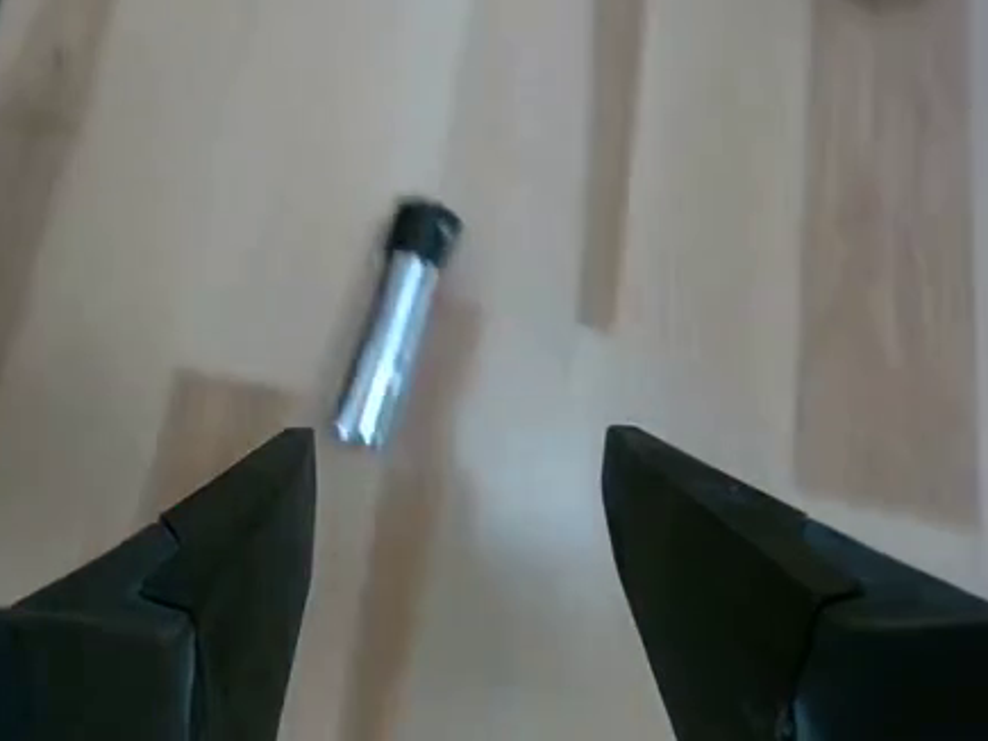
Measured from the fingertips, the small silver battery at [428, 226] is 57 mm away.
